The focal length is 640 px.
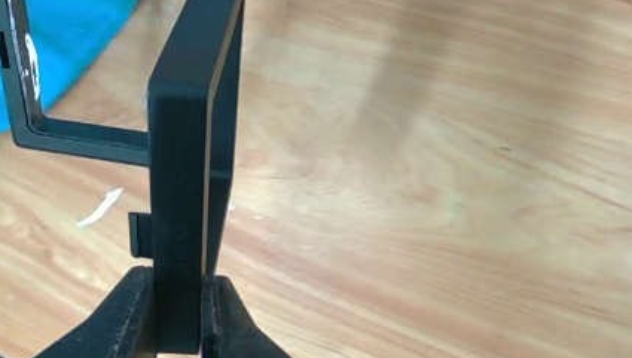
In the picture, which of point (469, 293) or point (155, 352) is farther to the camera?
point (469, 293)

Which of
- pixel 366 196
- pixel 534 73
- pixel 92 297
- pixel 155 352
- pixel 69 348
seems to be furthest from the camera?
pixel 92 297

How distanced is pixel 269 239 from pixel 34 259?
14.0 cm

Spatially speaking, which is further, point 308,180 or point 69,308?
point 69,308

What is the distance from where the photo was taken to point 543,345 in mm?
241

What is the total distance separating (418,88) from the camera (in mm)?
247

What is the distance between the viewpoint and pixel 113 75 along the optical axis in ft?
0.964

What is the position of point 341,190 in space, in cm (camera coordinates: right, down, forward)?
(0.9, 0.5, 26.1)

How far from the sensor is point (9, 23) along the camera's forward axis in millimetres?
169

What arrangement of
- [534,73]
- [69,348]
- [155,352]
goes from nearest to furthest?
[69,348], [155,352], [534,73]

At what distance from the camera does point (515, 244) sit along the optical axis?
241 mm

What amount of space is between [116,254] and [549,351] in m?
0.192

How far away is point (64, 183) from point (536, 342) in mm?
224

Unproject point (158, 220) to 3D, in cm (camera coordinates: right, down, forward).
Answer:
(-2.9, 0.8, 11.5)

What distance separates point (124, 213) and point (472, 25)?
173 millimetres

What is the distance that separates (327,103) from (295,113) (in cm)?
1.4

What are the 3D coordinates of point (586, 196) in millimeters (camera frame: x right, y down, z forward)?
(89, 6, 232)

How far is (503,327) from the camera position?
9.64 inches

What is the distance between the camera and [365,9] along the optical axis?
25.1 centimetres

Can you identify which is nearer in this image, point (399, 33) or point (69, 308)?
point (399, 33)

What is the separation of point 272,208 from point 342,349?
0.065 metres

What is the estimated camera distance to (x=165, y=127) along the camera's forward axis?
10.4 centimetres

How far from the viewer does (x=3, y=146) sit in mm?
323
